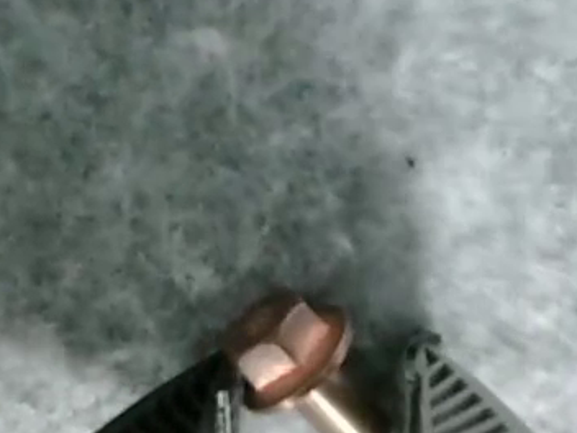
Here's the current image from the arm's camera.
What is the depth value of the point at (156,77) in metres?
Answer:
0.108 metres
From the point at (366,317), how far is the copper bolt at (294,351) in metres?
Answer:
0.014 metres
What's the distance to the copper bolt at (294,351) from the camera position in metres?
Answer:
0.111 metres
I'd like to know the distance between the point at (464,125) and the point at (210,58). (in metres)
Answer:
0.039 metres
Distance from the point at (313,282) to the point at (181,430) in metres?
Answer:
0.030 metres
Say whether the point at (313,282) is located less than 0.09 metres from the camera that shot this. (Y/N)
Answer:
N
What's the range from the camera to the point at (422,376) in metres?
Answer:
0.111 metres
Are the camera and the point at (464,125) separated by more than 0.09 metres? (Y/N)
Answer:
Y
